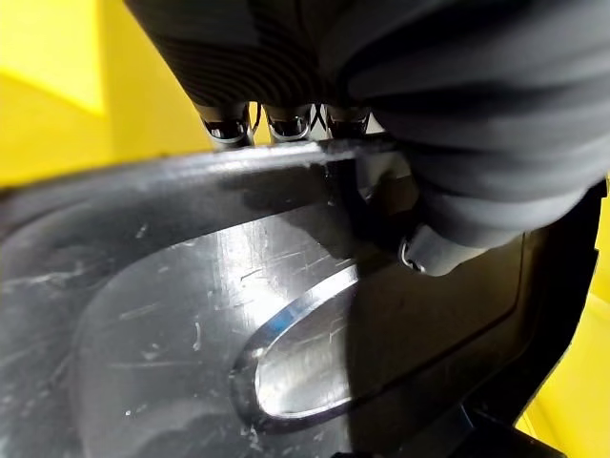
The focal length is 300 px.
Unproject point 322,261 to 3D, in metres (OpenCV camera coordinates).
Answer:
(0.004, 0.006, 0.119)

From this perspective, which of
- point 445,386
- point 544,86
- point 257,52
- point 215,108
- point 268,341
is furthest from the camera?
point 445,386

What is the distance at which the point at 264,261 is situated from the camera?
4.30 inches

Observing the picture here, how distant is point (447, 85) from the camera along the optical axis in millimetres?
50

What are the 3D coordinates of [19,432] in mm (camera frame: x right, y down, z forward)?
(-80, 50, 79)

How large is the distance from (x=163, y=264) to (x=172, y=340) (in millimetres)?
27

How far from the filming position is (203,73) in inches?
2.97

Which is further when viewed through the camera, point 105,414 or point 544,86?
point 105,414

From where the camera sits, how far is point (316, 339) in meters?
0.13

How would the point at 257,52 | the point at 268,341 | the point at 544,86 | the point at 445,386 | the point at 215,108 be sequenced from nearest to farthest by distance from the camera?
the point at 544,86
the point at 257,52
the point at 215,108
the point at 268,341
the point at 445,386

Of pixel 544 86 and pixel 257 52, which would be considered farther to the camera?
pixel 257 52

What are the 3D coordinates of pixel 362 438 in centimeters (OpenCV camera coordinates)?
(2.6, 9.9, 15.4)

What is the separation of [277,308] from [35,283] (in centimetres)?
7.2

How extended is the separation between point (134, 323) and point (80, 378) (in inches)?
0.81

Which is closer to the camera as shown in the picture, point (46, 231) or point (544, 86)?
point (544, 86)

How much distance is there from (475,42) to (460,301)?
0.523 ft

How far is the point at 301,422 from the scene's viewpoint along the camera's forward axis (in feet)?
0.44

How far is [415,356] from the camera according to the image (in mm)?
164

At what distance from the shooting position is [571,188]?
6.1cm

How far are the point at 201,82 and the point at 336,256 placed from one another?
0.07m

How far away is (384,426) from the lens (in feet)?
0.53

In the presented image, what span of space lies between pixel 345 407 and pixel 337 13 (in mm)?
152

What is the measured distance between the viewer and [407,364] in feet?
0.53
